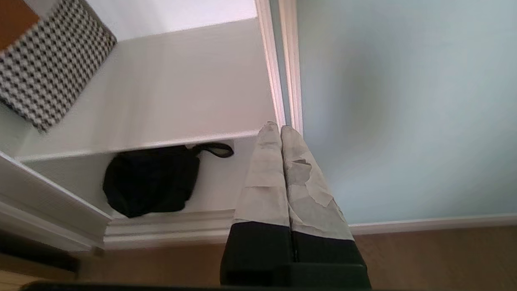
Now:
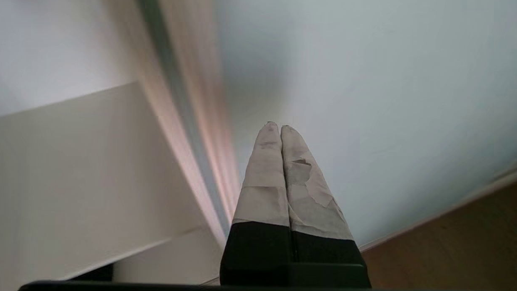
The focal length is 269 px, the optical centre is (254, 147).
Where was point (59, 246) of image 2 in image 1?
[161, 116]
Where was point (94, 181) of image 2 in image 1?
[191, 79]
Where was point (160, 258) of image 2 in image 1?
[231, 171]
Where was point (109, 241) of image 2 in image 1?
[194, 119]
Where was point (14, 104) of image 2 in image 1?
[147, 17]
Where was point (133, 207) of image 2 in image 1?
[215, 101]
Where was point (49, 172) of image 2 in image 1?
[162, 69]
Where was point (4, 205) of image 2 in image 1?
[133, 86]
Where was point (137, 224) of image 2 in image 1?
[215, 112]
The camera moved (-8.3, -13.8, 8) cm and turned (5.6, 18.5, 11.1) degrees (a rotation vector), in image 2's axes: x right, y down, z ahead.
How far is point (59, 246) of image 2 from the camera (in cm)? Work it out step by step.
Same point in image 1: (161, 116)
Lens distortion: small
Without the rotation = (161, 116) rotated by (-5.6, -18.5, -11.1) degrees = (45, 171)
Parallax in y = 171 - 246 = -75 px
Pixels from centre = 171 - 147 = 24 px
Depth = (focal length * move down - pixels from centre * move ahead) / parallax = (269 * (-13.8) - 24 * 8) / (-75) = (-3712.2 - 192) / (-75) = -3904.2 / (-75) = 52.1 cm
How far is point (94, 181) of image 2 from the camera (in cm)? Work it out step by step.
Same point in image 1: (191, 79)
Lens distortion: small
Without the rotation = (191, 79) rotated by (-5.6, -18.5, -11.1) degrees = (79, 123)
Parallax in y = 123 - 181 = -58 px
Pixels from centre = 123 - 147 = -24 px
Depth = (focal length * move down - pixels from centre * move ahead) / parallax = (269 * (-13.8) - (-24) * 8) / (-58) = (-3712.2 - (-192)) / (-58) = -3520.2 / (-58) = 60.7 cm
